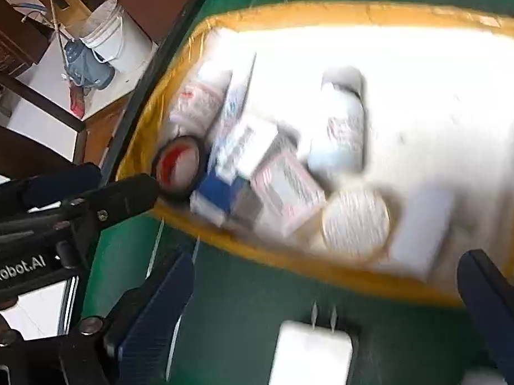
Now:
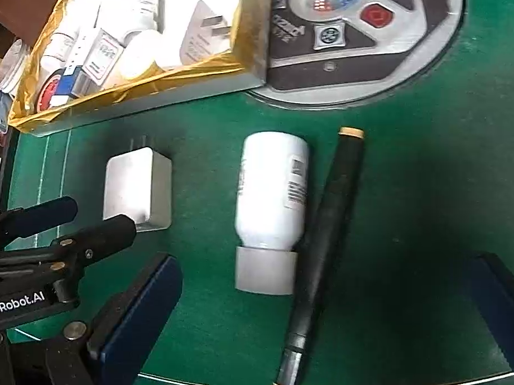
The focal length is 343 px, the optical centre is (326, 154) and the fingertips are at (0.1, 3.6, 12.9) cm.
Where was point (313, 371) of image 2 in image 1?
out of view
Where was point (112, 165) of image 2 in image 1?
[292, 338]
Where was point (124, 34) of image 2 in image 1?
[323, 169]
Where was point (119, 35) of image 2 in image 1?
[314, 164]
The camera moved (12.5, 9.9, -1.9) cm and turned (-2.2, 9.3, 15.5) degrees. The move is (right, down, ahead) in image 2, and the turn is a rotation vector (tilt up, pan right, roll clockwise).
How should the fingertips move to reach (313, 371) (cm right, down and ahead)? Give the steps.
Match in image 1: out of view, so can't triangulate
Estimated depth ≈ 15.5 cm
Right of the camera ≈ -0.7 cm
Down from the camera ≈ 11.4 cm
From the fingertips = (right, down, depth) - fingertips = (-0.7, 11.4, 15.5) - (0.1, 3.6, 12.9) = (-0.8, 7.8, 2.6) cm
Between the fingers? no
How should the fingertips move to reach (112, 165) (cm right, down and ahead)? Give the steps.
Match in image 1: (292, 338)
Lens distortion: too large to triangulate
Estimated depth ≈ 20.1 cm
Right of the camera ≈ -14.6 cm
Down from the camera ≈ 0.8 cm
From the fingertips = (right, down, depth) - fingertips = (-14.6, 0.8, 20.1) - (0.1, 3.6, 12.9) = (-14.7, -2.8, 7.2) cm
Between the fingers? no
